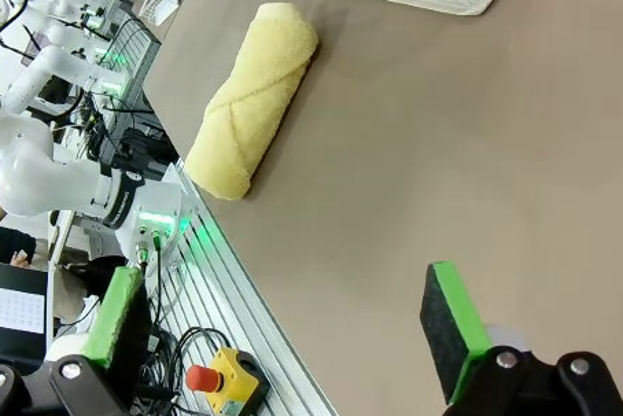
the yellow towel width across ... 3.1 in
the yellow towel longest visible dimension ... 8.7 in
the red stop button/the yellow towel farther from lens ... the red stop button
